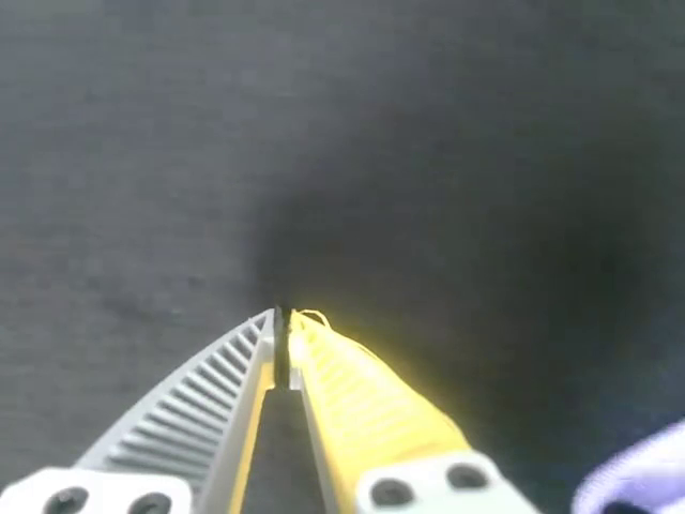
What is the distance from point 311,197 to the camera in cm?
13.5

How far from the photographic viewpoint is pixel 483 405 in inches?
5.92

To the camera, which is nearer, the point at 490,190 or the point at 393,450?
the point at 393,450

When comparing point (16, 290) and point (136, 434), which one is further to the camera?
point (16, 290)

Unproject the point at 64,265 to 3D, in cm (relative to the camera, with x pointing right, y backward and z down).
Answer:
(-7.9, -14.5, 0.4)

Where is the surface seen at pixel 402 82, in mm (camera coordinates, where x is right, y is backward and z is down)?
(19, -126, -44)

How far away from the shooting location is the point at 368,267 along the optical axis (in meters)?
0.139

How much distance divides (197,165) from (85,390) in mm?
83

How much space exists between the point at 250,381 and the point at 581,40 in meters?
0.114

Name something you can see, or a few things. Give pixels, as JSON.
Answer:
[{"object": "pouch", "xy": [641, 487]}]

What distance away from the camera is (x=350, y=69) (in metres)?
0.126

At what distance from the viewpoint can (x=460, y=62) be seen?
12.4 cm

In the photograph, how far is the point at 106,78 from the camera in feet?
0.426

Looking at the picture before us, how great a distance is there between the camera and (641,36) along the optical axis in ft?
0.393

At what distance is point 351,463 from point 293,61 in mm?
97

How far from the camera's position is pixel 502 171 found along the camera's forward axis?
0.131 meters

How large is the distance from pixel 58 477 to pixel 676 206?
0.504 ft

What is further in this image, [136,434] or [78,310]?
[78,310]
